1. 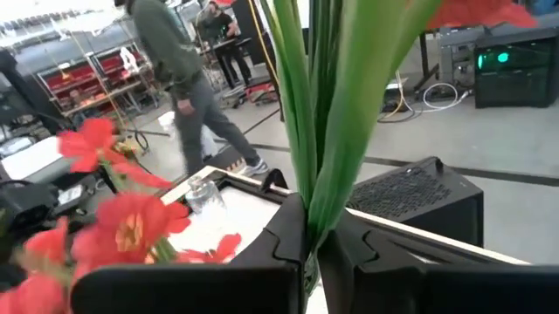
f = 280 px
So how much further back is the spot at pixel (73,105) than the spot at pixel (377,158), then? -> approximately 2.17 m
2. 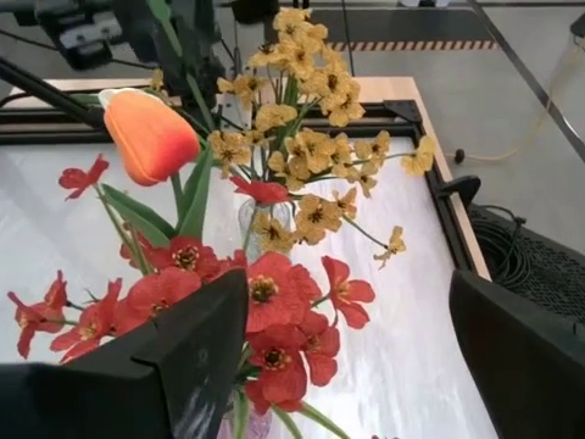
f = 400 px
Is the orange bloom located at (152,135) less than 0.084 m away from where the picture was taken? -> no
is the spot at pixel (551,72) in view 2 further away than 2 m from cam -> yes
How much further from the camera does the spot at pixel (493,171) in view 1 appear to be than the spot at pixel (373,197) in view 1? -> approximately 0.71 m
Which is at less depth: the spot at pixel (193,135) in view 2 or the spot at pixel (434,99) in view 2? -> the spot at pixel (193,135) in view 2
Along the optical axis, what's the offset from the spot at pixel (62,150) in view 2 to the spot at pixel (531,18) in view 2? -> approximately 2.08 m
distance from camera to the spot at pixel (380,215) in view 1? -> approximately 0.84 m
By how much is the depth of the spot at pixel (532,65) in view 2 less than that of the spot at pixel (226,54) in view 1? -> 2.14 m
